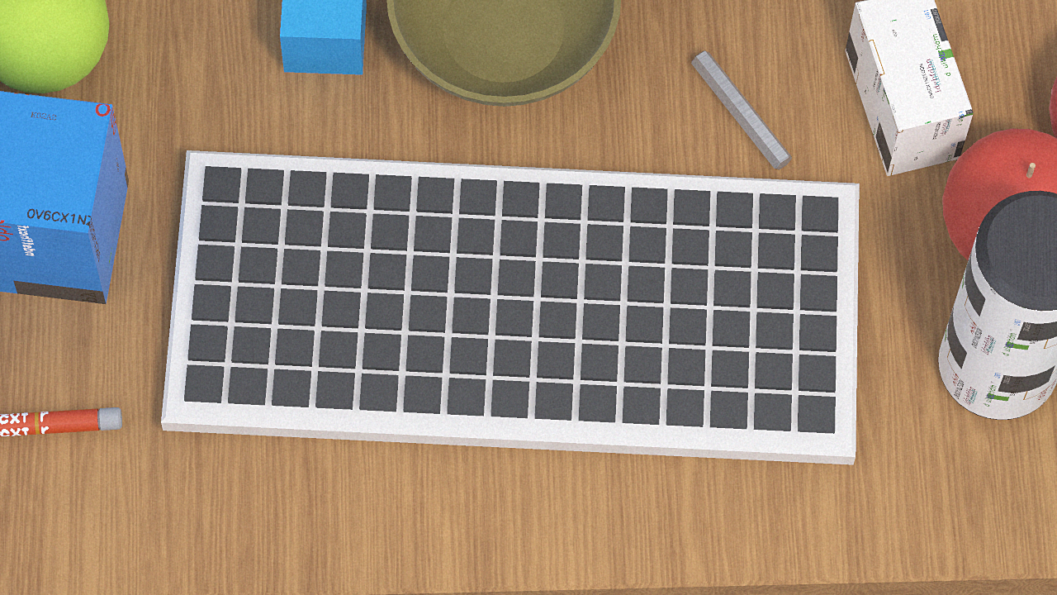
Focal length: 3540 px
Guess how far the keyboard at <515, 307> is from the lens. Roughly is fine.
155 centimeters
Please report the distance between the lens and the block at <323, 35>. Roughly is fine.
158 centimeters
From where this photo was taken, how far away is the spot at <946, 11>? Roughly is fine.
163 centimeters
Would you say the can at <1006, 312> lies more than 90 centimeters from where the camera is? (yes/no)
yes
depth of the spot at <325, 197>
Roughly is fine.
157 centimeters
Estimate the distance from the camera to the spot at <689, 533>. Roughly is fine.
153 centimeters
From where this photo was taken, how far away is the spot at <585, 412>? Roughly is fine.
153 centimeters
